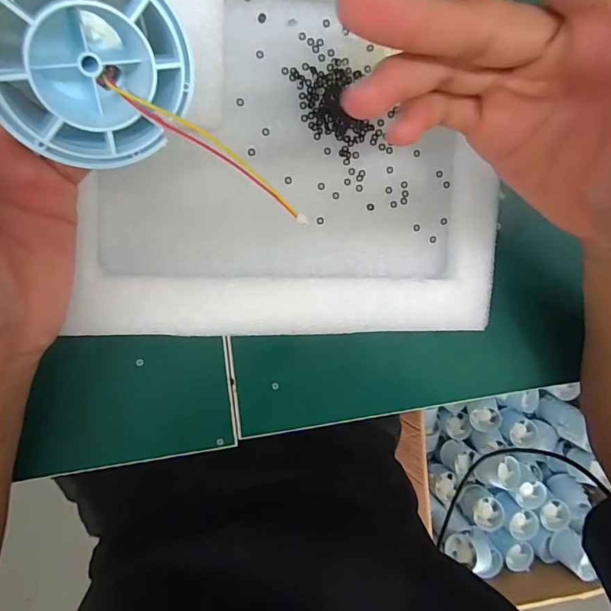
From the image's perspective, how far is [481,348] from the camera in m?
0.272

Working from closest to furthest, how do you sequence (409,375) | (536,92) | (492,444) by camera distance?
1. (536,92)
2. (409,375)
3. (492,444)

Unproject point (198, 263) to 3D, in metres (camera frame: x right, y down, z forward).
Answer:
(-0.056, -0.023, 0.211)

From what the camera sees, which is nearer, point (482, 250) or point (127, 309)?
point (127, 309)

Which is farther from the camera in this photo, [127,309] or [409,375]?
[409,375]

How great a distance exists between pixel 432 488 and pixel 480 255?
25.98 inches

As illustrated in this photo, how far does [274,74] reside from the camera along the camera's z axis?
0.647ft

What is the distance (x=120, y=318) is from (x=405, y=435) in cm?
54.6

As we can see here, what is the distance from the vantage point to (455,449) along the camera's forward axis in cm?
77.8

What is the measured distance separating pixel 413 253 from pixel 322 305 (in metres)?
0.062

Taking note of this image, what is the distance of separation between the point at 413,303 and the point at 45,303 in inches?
6.62

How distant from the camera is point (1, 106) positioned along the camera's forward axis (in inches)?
3.89

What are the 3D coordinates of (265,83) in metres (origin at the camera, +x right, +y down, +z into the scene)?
(-0.020, -0.113, 0.198)

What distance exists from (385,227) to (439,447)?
2.273 ft

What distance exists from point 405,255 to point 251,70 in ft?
0.412

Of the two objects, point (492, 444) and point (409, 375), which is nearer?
point (409, 375)

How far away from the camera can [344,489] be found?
14.59 inches

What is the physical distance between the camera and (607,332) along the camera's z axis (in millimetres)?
217

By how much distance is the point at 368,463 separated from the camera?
0.433 m

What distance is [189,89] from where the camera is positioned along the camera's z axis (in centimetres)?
12.1

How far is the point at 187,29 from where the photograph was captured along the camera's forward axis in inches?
6.64

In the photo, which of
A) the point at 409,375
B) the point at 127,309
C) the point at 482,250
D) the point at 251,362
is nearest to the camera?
the point at 127,309

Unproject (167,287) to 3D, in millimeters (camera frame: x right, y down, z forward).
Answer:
(-69, -10, 205)
